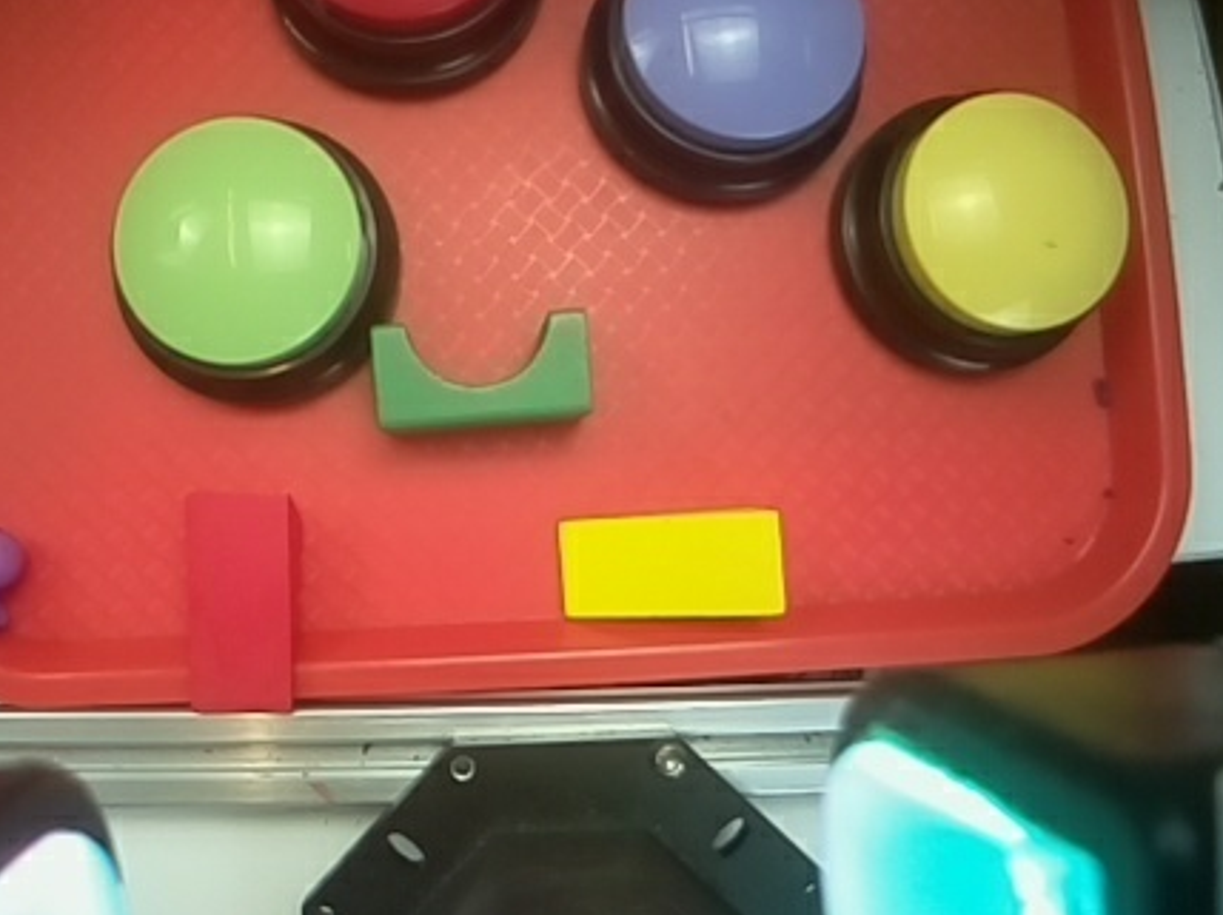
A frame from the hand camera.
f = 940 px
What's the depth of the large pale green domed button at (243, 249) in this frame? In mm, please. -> About 254 millimetres.
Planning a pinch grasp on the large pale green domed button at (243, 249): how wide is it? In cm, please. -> About 7.4 centimetres.
